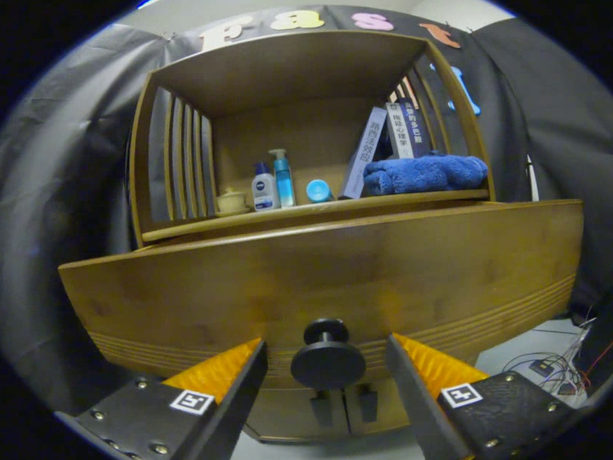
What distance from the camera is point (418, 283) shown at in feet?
0.435

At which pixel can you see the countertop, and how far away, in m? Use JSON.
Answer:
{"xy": [320, 211], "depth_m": 0.293}

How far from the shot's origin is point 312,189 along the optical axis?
1.029 ft

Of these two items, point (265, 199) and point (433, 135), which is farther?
point (265, 199)

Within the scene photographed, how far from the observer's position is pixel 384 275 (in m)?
0.133

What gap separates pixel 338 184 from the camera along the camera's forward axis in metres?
0.637

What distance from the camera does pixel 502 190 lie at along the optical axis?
2.151 feet

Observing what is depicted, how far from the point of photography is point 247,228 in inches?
12.28

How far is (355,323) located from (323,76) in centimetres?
61.5

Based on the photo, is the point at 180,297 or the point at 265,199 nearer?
the point at 180,297

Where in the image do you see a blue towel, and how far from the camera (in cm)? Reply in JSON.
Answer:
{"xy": [426, 173], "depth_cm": 27.6}

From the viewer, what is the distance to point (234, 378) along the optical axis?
0.290 feet

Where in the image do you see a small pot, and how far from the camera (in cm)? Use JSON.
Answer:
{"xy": [231, 201], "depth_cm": 54.7}

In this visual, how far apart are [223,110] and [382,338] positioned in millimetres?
732

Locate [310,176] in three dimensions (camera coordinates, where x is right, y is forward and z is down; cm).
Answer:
(0.8, 63.9, -16.9)

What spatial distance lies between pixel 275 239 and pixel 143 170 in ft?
1.086

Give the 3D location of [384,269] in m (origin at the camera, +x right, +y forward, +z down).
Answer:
(0.045, 0.132, 0.026)

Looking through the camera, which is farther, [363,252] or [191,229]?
[191,229]

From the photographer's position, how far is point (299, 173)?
2.099ft

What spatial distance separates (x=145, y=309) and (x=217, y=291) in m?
0.076
